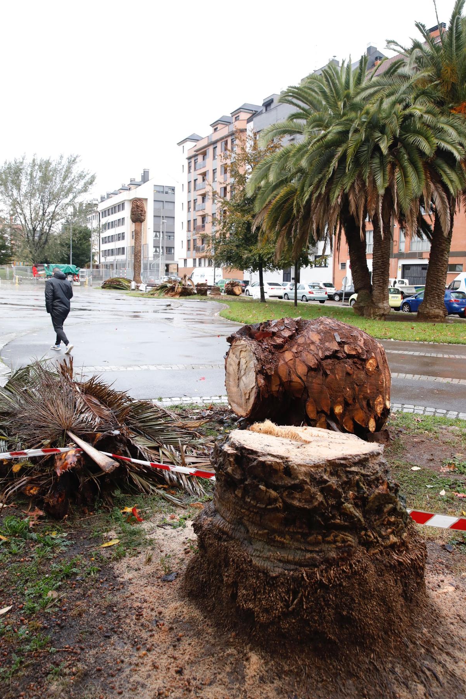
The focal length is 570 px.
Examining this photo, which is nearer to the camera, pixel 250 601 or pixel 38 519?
pixel 250 601

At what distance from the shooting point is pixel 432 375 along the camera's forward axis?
9830mm

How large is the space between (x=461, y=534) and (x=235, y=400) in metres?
2.40

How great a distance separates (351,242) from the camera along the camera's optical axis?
23547 millimetres

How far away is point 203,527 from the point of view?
2667 mm

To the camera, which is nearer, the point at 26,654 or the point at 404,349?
the point at 26,654

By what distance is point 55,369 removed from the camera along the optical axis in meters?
5.25

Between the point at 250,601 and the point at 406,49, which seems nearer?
the point at 250,601

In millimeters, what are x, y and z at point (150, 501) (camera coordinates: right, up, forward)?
(-580, -1072, 4020)

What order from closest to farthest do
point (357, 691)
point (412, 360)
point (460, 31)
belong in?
1. point (357, 691)
2. point (412, 360)
3. point (460, 31)

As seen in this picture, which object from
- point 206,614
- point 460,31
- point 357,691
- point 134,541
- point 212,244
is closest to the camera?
point 357,691

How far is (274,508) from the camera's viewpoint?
7.66ft

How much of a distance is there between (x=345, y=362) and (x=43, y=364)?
280cm

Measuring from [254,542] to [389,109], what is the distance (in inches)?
744

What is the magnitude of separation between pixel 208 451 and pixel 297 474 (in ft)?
8.33

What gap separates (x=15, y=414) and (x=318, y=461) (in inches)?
120

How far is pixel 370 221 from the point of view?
20.9 metres

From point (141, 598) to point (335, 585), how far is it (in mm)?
1029

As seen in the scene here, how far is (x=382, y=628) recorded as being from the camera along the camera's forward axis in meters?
2.36

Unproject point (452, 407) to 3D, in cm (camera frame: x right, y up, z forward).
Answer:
(288, -75, 742)

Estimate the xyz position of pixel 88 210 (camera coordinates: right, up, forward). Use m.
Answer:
(-17.23, 16.49, 67.70)

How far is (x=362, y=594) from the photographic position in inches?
91.7

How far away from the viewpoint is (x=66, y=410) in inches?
159
